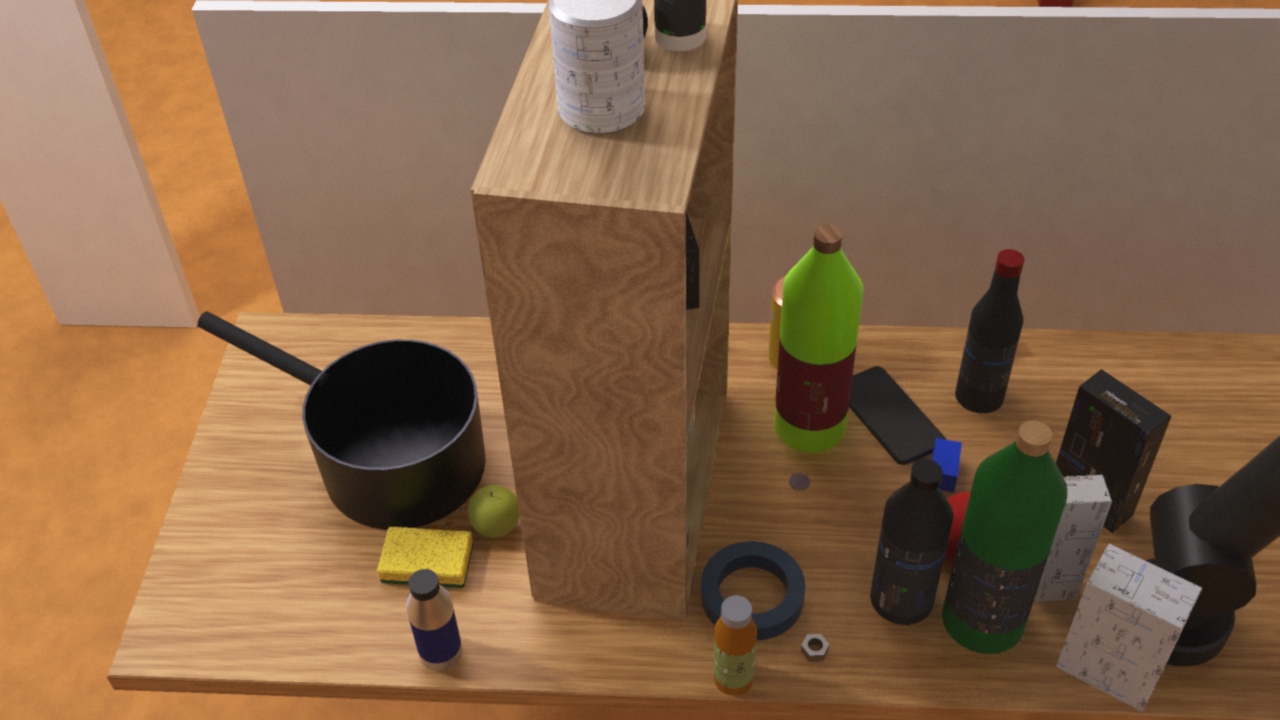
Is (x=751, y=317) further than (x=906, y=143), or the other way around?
(x=751, y=317)

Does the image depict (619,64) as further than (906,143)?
No

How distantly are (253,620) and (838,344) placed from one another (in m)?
0.71

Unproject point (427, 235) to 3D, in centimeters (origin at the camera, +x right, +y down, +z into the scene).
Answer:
(-30.0, -17.6, 193.8)

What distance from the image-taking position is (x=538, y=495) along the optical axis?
1.38 metres

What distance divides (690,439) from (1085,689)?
0.53 m

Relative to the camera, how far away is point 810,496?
1609 mm

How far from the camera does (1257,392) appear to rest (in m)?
1.70

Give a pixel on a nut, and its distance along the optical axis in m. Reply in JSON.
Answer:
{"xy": [814, 641], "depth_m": 1.467}

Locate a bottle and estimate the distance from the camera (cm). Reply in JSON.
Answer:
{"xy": [817, 345], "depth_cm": 152.0}

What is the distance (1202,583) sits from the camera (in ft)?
4.42

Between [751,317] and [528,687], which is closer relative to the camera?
[528,687]

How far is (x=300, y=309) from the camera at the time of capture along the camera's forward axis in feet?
6.76

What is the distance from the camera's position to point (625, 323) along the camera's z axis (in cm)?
117.4

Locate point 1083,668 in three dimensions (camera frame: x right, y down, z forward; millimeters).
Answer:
(458, 319, 1419)

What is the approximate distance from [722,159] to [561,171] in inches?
14.36

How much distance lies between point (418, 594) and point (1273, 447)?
0.83 metres

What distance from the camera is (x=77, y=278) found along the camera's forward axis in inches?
102.56

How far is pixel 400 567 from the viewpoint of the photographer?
152.6cm
